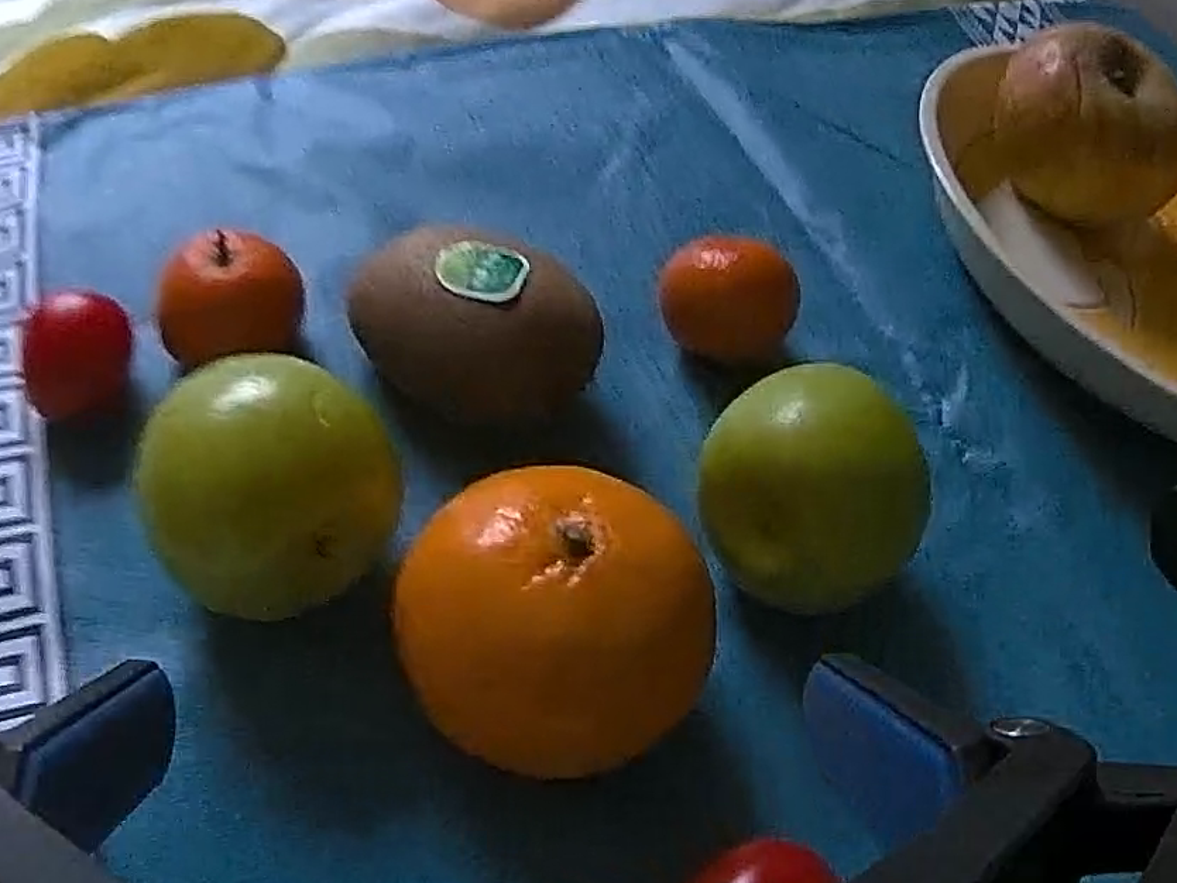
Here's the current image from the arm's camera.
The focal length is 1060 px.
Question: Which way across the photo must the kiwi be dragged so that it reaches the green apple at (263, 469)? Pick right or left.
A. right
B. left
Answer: B

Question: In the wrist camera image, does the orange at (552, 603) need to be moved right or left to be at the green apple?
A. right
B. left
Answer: B

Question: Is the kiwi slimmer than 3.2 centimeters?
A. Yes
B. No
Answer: B

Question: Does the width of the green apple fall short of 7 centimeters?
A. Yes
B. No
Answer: A

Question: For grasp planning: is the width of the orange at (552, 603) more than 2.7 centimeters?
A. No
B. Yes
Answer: B

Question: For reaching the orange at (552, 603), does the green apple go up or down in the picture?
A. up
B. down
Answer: B

